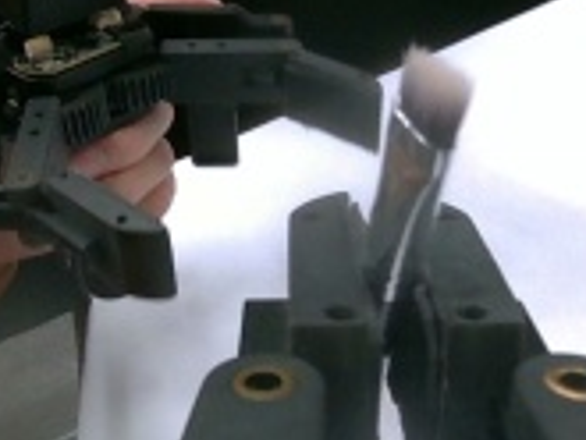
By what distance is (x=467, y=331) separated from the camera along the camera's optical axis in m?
0.076

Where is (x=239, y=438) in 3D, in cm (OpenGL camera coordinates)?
(-0.4, -1.8, -6.4)

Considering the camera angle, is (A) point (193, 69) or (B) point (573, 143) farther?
(B) point (573, 143)

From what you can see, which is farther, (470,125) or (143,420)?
(470,125)

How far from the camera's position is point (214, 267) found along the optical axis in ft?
1.302

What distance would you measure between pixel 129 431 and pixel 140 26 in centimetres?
15.9

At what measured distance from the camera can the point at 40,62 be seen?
0.247 meters

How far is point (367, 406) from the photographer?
79mm

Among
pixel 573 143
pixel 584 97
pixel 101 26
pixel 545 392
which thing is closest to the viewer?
pixel 545 392

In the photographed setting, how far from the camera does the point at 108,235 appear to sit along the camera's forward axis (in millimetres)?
184

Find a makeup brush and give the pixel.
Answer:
(410, 172)

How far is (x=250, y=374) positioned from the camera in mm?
73

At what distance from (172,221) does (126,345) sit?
114 millimetres

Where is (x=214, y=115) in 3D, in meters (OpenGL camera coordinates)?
(-0.028, 0.038, -0.277)

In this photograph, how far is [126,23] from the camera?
0.263 meters

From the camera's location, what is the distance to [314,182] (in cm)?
43.3

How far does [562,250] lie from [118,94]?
178mm

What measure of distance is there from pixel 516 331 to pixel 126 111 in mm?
208
